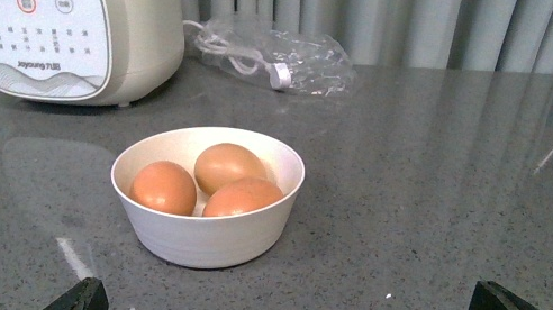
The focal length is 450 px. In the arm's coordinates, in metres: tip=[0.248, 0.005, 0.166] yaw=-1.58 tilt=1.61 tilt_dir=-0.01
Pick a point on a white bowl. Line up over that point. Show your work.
White bowl: at (202, 243)
Going straight down, the gripper lands: below the image
Offset right in the image ≈ -0.033 m
Offset up in the image ≈ 0.126 m
Image right, in the arm's axes = (cos(yaw), sin(yaw)) = (cos(-1.58), sin(-1.58)) = (-0.009, -1.000)
Image up, in the arm's axes = (-sin(yaw), cos(yaw)) = (1.000, -0.009)
Move = offset right × image right + offset up × image up = -0.033 × (-0.009, -1.000) + 0.126 × (1.000, -0.009) = (0.126, 0.032) m
New position = tip + move = (0.248, 0.005) + (0.126, 0.032) = (0.374, 0.037) m
Distance to move = √(0.126² + 0.032²) = 0.130 m
Lined up before the move (within 0.02 m)? 0.130 ≥ 0.02, so no
